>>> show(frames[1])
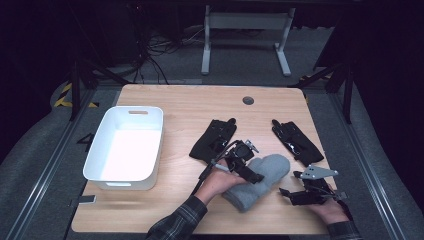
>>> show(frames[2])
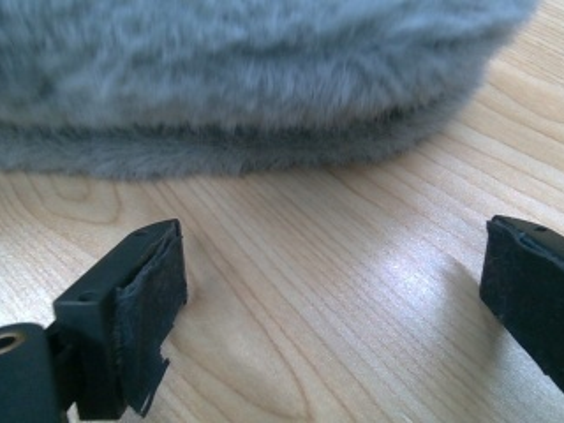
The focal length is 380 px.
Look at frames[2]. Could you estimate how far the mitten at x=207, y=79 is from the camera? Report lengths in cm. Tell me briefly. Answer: Estimated at 9.6cm.
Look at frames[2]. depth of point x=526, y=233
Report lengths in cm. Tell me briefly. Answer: About 7.5cm from the camera.
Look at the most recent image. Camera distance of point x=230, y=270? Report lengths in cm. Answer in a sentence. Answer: Point x=230, y=270 sits about 10.7cm away.
